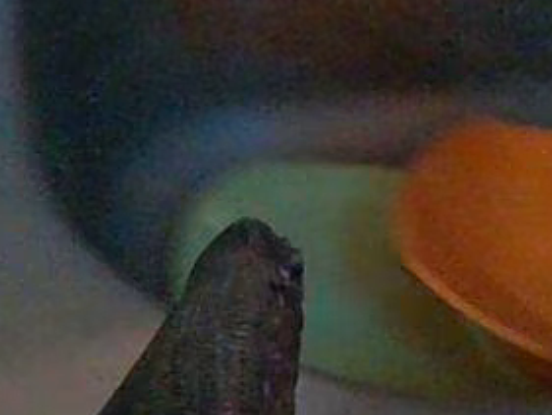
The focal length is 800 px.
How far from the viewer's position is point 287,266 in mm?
94

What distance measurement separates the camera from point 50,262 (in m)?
0.161

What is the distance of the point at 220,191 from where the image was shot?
41.4cm

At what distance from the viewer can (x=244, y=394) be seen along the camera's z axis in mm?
71

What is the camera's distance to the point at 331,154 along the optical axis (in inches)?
18.19

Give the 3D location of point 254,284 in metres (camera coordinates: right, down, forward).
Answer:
(-0.002, 0.008, 0.087)

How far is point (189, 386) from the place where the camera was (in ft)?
0.231

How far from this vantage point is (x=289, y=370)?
81mm

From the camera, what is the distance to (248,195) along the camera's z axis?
41.3 cm

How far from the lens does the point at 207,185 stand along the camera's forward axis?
42.2 centimetres
